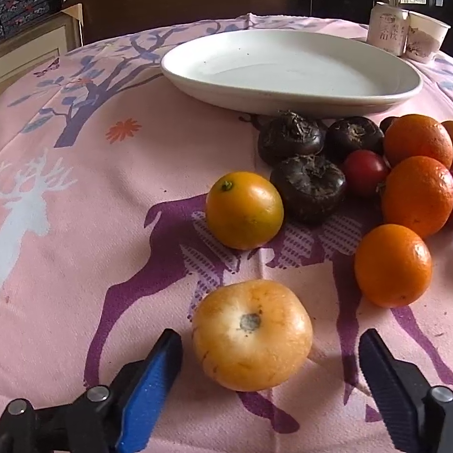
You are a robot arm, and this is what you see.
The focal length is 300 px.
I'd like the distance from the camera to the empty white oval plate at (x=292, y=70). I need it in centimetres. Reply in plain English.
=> Relative to the camera, the empty white oval plate at (x=292, y=70) sits at a depth of 28 cm.
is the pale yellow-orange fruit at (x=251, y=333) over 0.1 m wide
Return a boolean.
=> false
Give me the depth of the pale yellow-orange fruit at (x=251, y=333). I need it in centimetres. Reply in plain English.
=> The depth of the pale yellow-orange fruit at (x=251, y=333) is 10 cm.
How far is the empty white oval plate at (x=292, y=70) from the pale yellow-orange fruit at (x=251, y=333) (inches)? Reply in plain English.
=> Measured point to point, the empty white oval plate at (x=292, y=70) and the pale yellow-orange fruit at (x=251, y=333) are 12 in apart.
